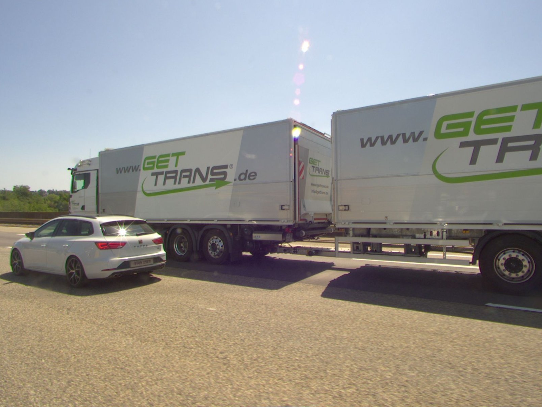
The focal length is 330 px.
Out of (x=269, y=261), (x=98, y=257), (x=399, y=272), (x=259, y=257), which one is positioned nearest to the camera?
(x=98, y=257)

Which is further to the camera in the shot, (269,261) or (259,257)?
(259,257)

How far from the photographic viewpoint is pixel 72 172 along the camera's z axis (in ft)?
44.6

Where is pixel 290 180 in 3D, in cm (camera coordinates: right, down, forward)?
(48, -54, 805)

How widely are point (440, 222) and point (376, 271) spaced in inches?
92.7

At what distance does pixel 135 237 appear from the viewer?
22.6ft

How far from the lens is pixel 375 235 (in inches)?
292

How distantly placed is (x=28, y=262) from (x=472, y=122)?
9.95 metres

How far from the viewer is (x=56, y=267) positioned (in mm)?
7229

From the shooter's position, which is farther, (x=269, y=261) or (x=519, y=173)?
(x=269, y=261)

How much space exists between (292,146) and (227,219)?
2663 millimetres

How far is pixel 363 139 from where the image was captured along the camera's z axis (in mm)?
7135

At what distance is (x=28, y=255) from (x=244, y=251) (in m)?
5.19

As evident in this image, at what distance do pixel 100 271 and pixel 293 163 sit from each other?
4.72m

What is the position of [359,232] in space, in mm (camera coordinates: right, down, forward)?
(2060, 654, 7618)

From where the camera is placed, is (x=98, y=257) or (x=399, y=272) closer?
(x=98, y=257)

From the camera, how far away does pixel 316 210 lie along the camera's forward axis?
8.58m

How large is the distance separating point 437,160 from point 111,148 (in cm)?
1159

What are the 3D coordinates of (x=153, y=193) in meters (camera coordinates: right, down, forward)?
(-3.80, -0.29, 10.89)

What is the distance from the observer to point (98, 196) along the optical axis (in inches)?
493

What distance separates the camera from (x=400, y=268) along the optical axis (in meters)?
8.71

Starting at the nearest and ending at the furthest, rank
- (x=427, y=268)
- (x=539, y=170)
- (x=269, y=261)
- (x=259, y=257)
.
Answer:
(x=539, y=170), (x=427, y=268), (x=269, y=261), (x=259, y=257)

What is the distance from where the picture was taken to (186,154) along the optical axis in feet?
33.4
